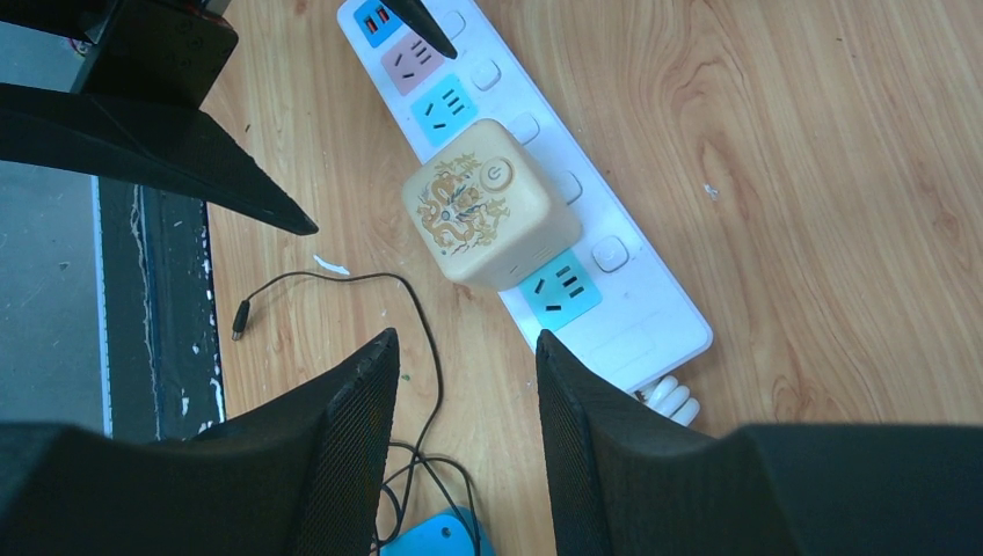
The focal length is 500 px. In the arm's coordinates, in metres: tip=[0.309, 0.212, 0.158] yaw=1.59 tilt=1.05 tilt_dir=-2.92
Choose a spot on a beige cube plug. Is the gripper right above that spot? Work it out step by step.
Beige cube plug: at (493, 217)
Spot straight below the gripper: (558, 345)
Offset right in the picture ~ -0.008 m
Offset up in the picture ~ 0.051 m
Picture right, in the arm's axes = (cos(yaw), sin(yaw)) = (cos(1.59), sin(1.59)) = (-0.019, 1.000)
Picture up, in the arm's axes = (-sin(yaw), cos(yaw)) = (-1.000, -0.019)
Move = offset right * picture right + offset up * picture up = -0.008 * (-0.019, 1.000) + 0.051 * (-1.000, -0.019) = (-0.051, -0.009) m
Target = tip + move = (0.309, 0.212) + (-0.051, -0.009) = (0.258, 0.203) m
Distance to move = sqrt((-0.051)**2 + (-0.009)**2) = 0.052 m
Lined up (within 0.02 m)? 0.052 >= 0.02, so no
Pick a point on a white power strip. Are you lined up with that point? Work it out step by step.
White power strip: at (640, 333)
Spot straight below the gripper: (558, 345)
Offset right in the picture ~ 0.046 m
Offset up in the picture ~ 0.005 m
Picture right, in the arm's axes = (cos(yaw), sin(yaw)) = (cos(1.59), sin(1.59)) = (-0.019, 1.000)
Picture up, in the arm's axes = (-sin(yaw), cos(yaw)) = (-1.000, -0.019)
Move = offset right * picture right + offset up * picture up = 0.046 * (-0.019, 1.000) + 0.005 * (-1.000, -0.019) = (-0.006, 0.046) m
Target = tip + move = (0.309, 0.212) + (-0.006, 0.046) = (0.303, 0.258) m
Distance to move = sqrt((-0.006)**2 + 0.046**2) = 0.046 m
Lined up (within 0.02 m)? 0.046 >= 0.02, so no
